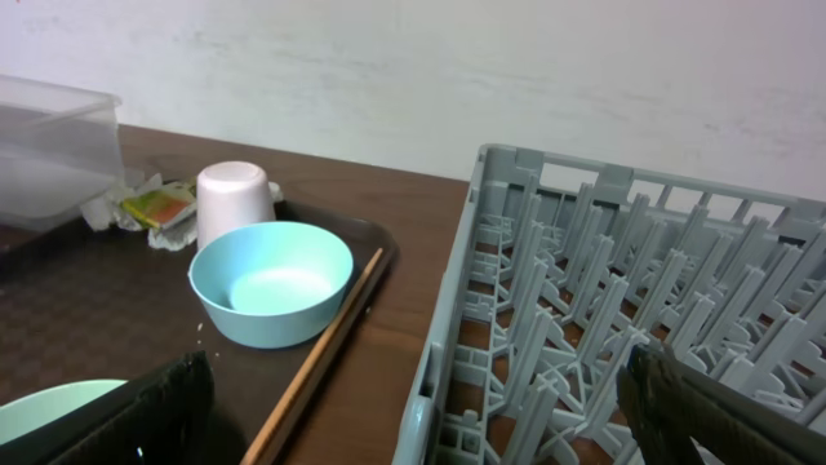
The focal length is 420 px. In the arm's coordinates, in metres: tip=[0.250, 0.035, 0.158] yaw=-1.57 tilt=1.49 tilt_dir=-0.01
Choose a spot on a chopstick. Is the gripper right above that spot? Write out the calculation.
Chopstick: at (265, 446)
Where the gripper would land: below the picture
Gap right in the picture ≈ -0.071 m
Gap up in the picture ≈ 0.082 m
Picture right, in the arm's axes = (cos(yaw), sin(yaw)) = (cos(-1.57), sin(-1.57)) = (0.001, -1.000)
Picture up, in the arm's axes = (-sin(yaw), cos(yaw)) = (1.000, 0.001)
Move = gap right × picture right + gap up × picture up = -0.071 × (0.001, -1.000) + 0.082 × (1.000, 0.001) = (0.082, 0.071) m
New position = tip + move = (0.250, 0.035) + (0.082, 0.071) = (0.332, 0.106) m
Length of the move = √(0.082² + 0.071²) = 0.108 m
Lined up (within 0.02 m)? 0.108 ≥ 0.02, so no
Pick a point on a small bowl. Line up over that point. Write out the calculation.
Small bowl: at (271, 271)
Where the gripper would land: below the picture
Gap right in the picture ≈ -0.113 m
Gap up in the picture ≈ 0.241 m
Picture right, in the arm's axes = (cos(yaw), sin(yaw)) = (cos(-1.57), sin(-1.57)) = (0.001, -1.000)
Picture up, in the arm's axes = (-sin(yaw), cos(yaw)) = (1.000, 0.001)
Move = gap right × picture right + gap up × picture up = -0.113 × (0.001, -1.000) + 0.241 × (1.000, 0.001) = (0.241, 0.113) m
New position = tip + move = (0.250, 0.035) + (0.241, 0.113) = (0.491, 0.148) m
Length of the move = √(0.241² + 0.113²) = 0.266 m
Lined up already (within 0.02 m)? 0.266 ≥ 0.02, so no
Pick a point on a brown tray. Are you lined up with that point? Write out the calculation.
Brown tray: at (105, 315)
Where the gripper would land: below the picture
Gap right in the picture ≈ -0.220 m
Gap up in the picture ≈ 0.176 m
Picture right, in the arm's axes = (cos(yaw), sin(yaw)) = (cos(-1.57), sin(-1.57)) = (0.001, -1.000)
Picture up, in the arm's axes = (-sin(yaw), cos(yaw)) = (1.000, 0.001)
Move = gap right × picture right + gap up × picture up = -0.220 × (0.001, -1.000) + 0.176 × (1.000, 0.001) = (0.176, 0.220) m
New position = tip + move = (0.250, 0.035) + (0.176, 0.220) = (0.426, 0.255) m
Length of the move = √(0.176² + 0.220²) = 0.282 m
Lined up (within 0.02 m)? 0.282 ≥ 0.02, so no
